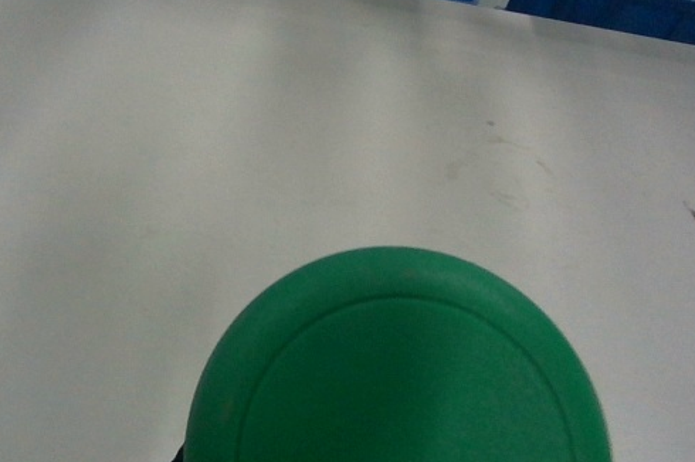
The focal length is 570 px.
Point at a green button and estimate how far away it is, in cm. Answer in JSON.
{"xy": [399, 411], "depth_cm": 6.8}
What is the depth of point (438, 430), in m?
0.067
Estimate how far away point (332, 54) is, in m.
0.455
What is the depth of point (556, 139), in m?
0.424
